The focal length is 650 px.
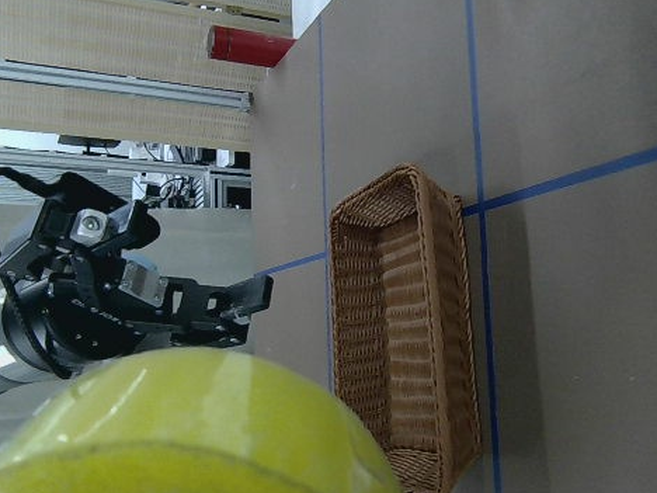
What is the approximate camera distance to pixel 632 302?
1.606 ft

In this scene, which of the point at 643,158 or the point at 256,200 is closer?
the point at 643,158

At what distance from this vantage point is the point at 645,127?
48.6cm

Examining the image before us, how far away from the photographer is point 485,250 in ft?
2.153

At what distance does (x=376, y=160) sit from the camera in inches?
34.62

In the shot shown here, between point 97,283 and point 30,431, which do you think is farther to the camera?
point 97,283

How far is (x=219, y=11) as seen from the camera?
1.859 metres

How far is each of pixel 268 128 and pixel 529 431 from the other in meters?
0.892

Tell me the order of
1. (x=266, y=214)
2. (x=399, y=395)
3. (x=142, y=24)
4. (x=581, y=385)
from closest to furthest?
(x=581, y=385)
(x=399, y=395)
(x=266, y=214)
(x=142, y=24)

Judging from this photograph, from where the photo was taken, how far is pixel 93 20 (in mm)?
1729

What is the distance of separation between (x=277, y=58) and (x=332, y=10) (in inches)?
11.64

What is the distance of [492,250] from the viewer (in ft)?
2.117

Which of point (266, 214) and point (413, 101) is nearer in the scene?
point (413, 101)

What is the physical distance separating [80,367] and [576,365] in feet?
1.283

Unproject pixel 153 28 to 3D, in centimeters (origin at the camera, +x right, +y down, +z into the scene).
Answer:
(-48.1, -59.8, 179.1)

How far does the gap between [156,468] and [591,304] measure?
0.494 metres

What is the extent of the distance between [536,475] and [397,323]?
10.47 inches

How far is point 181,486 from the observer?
0.092 m

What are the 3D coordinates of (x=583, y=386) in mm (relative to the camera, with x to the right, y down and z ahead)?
(209, 116, 531)

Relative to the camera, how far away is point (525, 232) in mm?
603

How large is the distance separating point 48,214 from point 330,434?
336mm

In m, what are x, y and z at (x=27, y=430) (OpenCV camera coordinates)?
(-0.047, 0.029, 0.101)

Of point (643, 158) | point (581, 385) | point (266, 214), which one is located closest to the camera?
point (643, 158)
